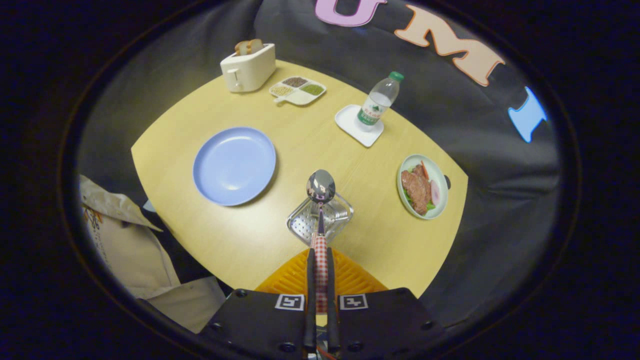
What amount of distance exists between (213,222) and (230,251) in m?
0.086

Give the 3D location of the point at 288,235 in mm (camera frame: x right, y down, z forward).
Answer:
(-77, 122, 336)

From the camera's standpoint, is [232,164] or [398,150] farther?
[398,150]

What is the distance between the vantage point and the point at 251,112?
1.364 feet

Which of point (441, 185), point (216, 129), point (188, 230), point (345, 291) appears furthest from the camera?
point (441, 185)

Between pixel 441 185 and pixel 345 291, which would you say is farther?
pixel 441 185

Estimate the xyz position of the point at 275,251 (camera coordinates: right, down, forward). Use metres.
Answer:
(-0.105, 0.162, 0.320)

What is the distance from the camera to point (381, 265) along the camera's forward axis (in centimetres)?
34.6

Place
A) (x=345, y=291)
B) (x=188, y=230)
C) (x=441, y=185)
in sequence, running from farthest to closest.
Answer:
(x=441, y=185) > (x=188, y=230) > (x=345, y=291)

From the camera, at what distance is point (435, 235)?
15.66 inches

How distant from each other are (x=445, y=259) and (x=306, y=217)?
1.767ft

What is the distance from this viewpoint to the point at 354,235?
1.186 feet

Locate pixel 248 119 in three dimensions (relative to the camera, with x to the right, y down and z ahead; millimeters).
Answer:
(-219, -226, 407)

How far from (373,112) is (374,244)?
38.2cm

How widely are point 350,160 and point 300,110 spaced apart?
237 millimetres

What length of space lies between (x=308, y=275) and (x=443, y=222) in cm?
51.5

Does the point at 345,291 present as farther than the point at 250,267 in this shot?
No

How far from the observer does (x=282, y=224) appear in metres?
0.341

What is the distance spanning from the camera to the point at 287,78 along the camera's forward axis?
464mm

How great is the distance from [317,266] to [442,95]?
677mm

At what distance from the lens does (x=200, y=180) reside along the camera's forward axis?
31.7 centimetres

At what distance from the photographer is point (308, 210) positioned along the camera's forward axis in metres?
0.348

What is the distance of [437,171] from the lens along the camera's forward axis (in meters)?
0.438
